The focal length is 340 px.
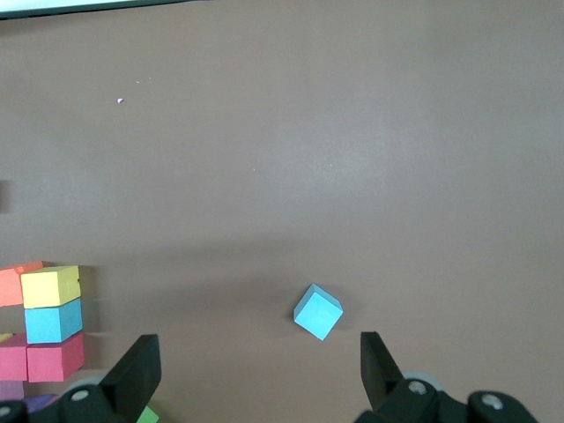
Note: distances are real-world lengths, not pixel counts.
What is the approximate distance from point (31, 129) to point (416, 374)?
2.739ft

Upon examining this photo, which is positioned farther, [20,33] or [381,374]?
[20,33]

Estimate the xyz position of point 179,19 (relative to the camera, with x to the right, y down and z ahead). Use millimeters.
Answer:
(-185, -342, 598)

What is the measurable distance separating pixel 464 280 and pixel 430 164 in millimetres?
219

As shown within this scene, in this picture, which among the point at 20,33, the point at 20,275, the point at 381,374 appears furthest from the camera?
the point at 20,33

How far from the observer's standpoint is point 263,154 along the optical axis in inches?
23.95

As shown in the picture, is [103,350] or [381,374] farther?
[103,350]

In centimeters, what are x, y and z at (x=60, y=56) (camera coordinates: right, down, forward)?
(-40.2, -28.0, 60.6)

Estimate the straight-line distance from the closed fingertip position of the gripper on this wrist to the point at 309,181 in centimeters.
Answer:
46.4

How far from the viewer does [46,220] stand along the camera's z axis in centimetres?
62.4

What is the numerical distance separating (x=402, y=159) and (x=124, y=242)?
0.524 m

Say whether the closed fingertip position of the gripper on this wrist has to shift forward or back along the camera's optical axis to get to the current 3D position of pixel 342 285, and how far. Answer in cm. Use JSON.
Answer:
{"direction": "forward", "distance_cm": 45.4}

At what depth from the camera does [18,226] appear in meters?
0.626

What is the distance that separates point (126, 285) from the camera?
2.056 ft

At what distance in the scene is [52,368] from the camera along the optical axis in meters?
0.573

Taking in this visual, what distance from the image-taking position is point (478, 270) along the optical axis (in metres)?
0.610

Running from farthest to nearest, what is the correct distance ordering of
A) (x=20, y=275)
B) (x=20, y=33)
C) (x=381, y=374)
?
(x=20, y=33) > (x=20, y=275) > (x=381, y=374)

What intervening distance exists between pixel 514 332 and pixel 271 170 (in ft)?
1.737

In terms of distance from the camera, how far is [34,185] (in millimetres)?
620

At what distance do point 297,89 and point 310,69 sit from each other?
0.138ft

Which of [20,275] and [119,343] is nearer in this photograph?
[20,275]

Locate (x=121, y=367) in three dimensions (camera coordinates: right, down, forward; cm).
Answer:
(-5.8, 5.5, 12.0)

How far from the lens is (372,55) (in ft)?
1.951

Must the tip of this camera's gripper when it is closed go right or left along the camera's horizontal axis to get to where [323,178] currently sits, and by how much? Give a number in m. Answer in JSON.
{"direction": "right", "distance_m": 0.081}

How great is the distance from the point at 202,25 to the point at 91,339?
610mm

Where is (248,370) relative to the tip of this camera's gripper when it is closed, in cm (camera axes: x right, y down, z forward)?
(-5.5, 23.3, 46.7)

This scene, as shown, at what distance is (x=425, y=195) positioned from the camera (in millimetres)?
606
